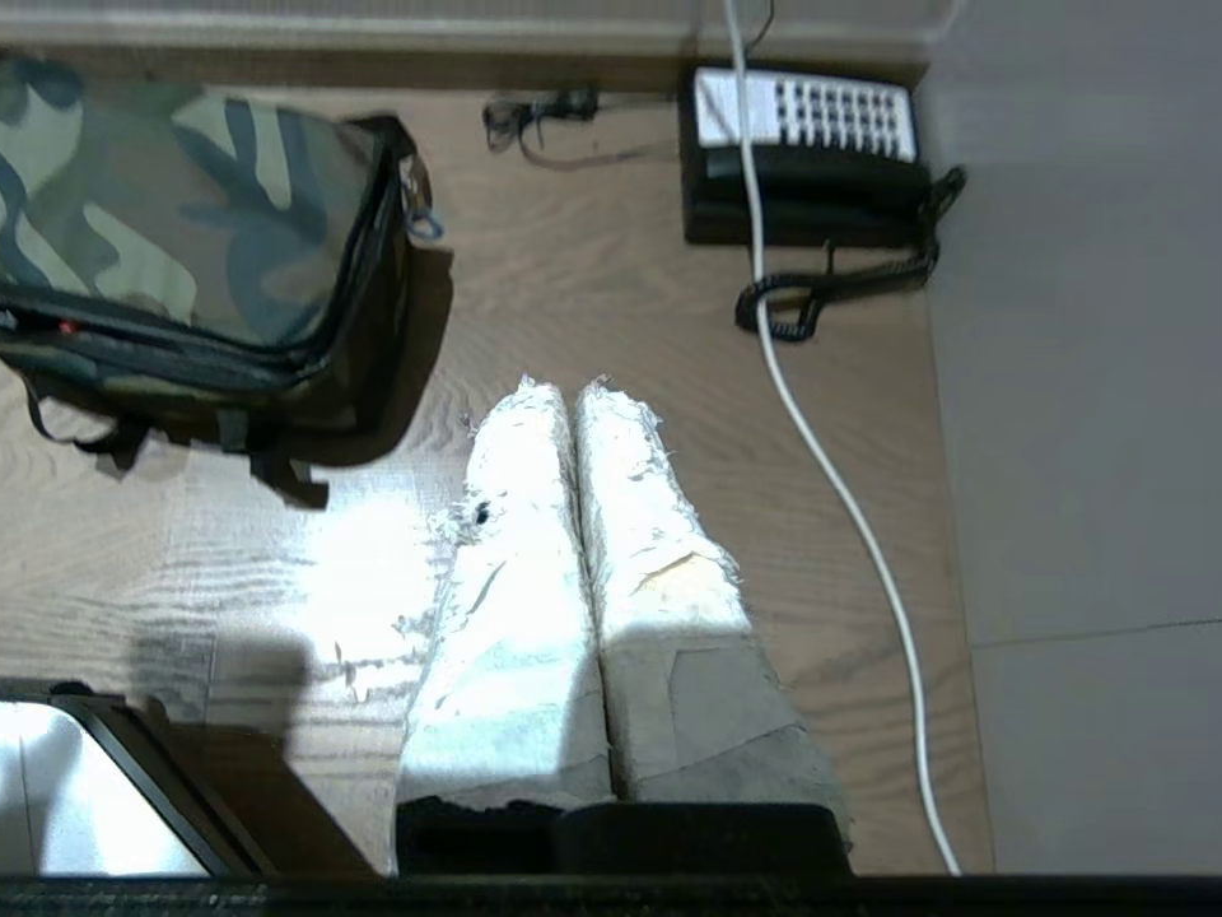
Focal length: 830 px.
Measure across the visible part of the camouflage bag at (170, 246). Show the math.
Actual span ≈ 29.6 cm
Edge pixels: (138, 445), (197, 86)
Span in pixels = √((197 - 138)² + (445 - 86)²) = 364 px
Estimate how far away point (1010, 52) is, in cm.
61.9
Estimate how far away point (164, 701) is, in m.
0.65
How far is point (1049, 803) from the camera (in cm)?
55.5
